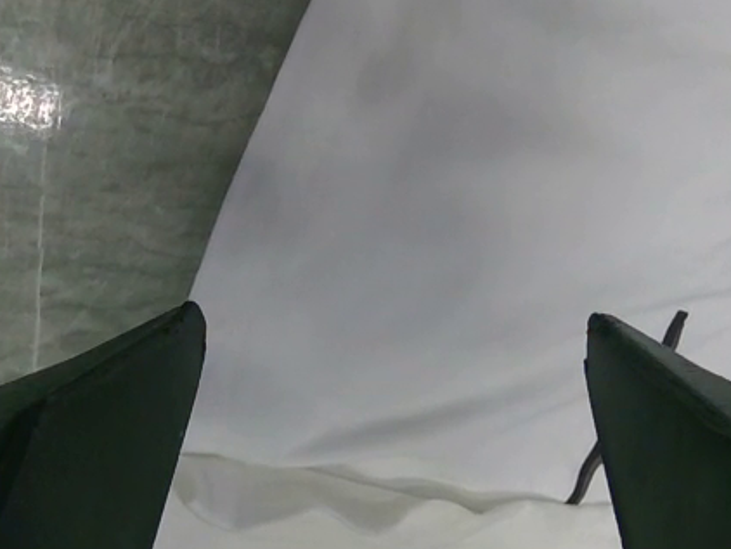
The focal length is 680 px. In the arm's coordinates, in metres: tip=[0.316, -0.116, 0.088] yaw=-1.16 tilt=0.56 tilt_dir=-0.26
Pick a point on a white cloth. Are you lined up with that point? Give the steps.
White cloth: pixel (603, 70)
Where the gripper would land: (313, 200)
Error right in the image ~ 0.100 m
Error up in the image ~ 0.036 m
Image right, in the arm's axes = (cos(yaw), sin(yaw)) = (cos(-1.16), sin(-1.16)) = (0.399, -0.917)
Image up, in the arm's axes = (-sin(yaw), cos(yaw)) = (0.917, 0.399)
Move = error right * image right + error up * image up = 0.100 * (0.399, -0.917) + 0.036 * (0.917, 0.399) = (0.073, -0.077) m
Goal = tip + move = (0.316, -0.116) + (0.073, -0.077) = (0.389, -0.193) m
Length of the move = sqrt(0.073**2 + (-0.077)**2) = 0.106 m
Lined up (within 0.02 m)? 0.106 >= 0.02, so no
